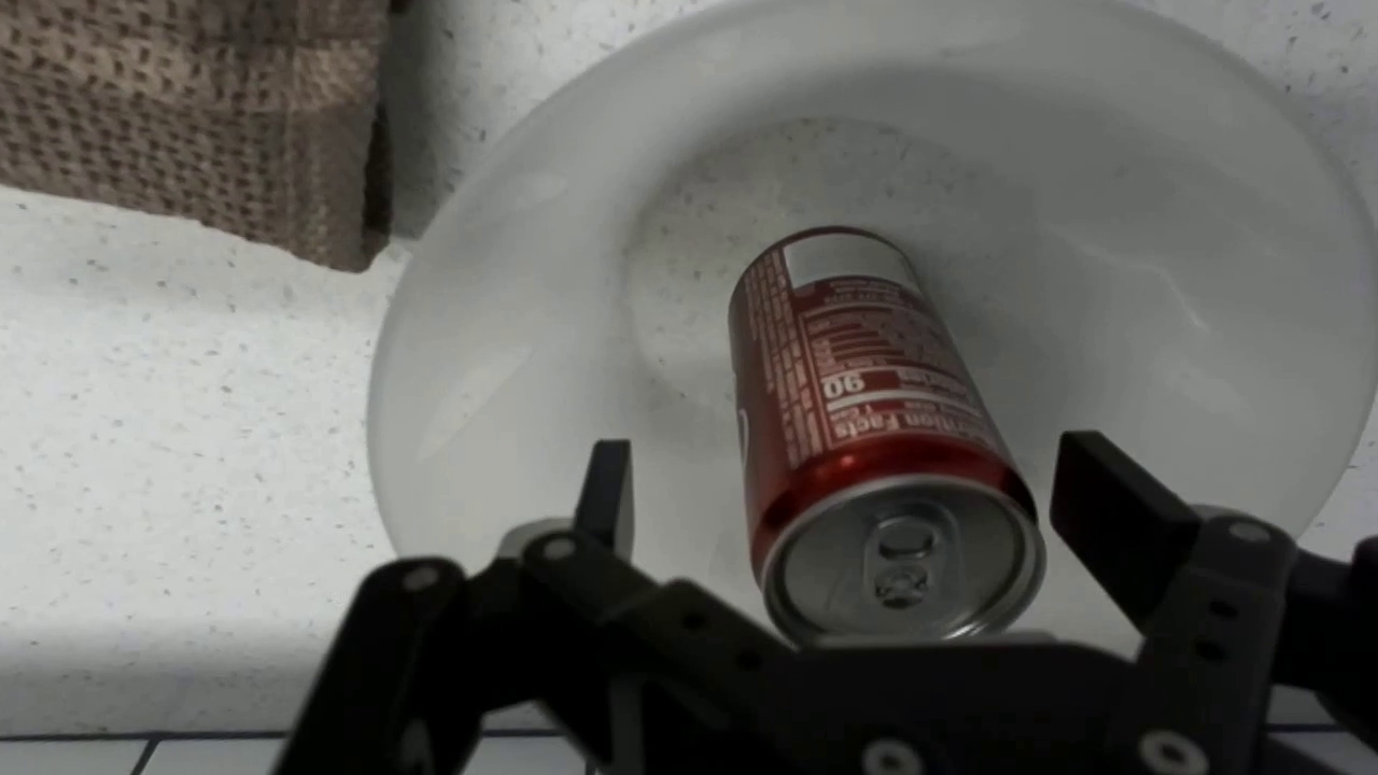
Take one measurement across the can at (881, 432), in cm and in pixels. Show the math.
Actual size ≈ 5.2 cm
Endpoints: (740, 446), (992, 422)
Size in pixels = √((992 - 740)² + (446 - 422)²) = 253 px
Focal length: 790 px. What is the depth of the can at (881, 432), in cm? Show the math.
Depth = focal length · actual size / size in pixels = 790 · 5.2 / 253 = 16.2 cm
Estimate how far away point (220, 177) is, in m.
0.168
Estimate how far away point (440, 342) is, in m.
0.158
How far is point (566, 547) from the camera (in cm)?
11.3
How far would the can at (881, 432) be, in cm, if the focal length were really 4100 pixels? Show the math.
Depth = focal length · actual size / size in pixels = 4100 · 5.2 / 253 = 84.3 cm
